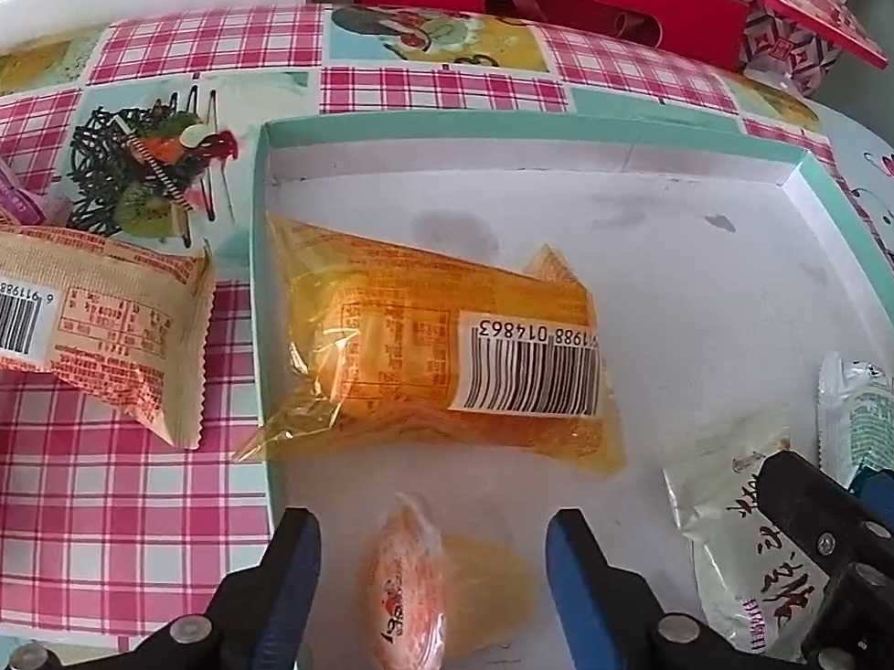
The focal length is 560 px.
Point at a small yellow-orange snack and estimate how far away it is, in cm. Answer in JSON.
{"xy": [409, 343], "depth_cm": 12.4}
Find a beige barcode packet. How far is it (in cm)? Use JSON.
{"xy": [113, 318], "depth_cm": 14.1}
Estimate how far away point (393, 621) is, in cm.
12.4
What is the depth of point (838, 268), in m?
0.246
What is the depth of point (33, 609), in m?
0.131
